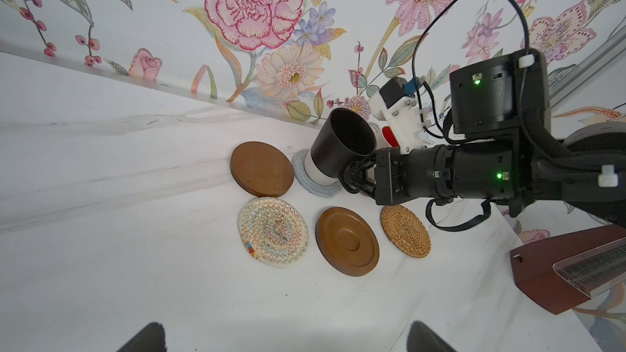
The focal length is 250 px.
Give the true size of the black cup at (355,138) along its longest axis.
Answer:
Estimated 10.7 centimeters.
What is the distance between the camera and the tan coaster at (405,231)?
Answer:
46.3 centimeters.
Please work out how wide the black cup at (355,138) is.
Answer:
Roughly 6.7 centimeters.
